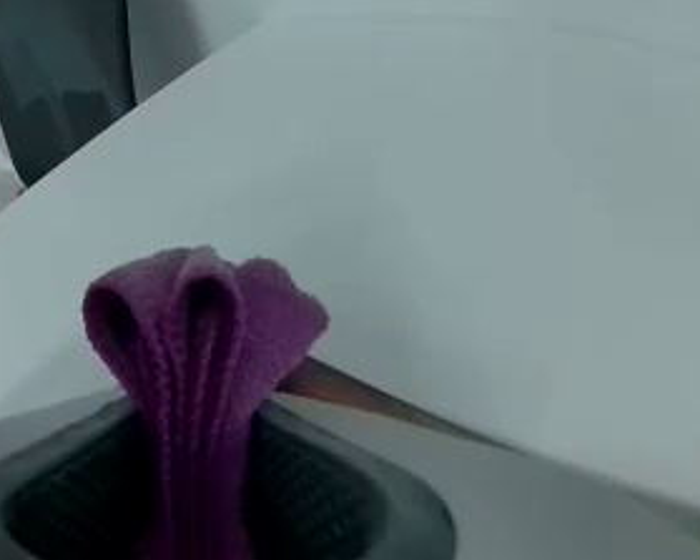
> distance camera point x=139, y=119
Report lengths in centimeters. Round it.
That's 29 centimeters.
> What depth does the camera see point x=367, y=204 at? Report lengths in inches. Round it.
It's 8 inches away.
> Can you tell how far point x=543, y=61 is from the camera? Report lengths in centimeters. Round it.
Roughly 25 centimeters.
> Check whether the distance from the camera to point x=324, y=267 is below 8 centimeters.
no
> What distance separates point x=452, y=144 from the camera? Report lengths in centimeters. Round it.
Estimated at 21 centimeters.
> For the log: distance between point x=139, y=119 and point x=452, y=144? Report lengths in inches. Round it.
Roughly 11 inches in a straight line.
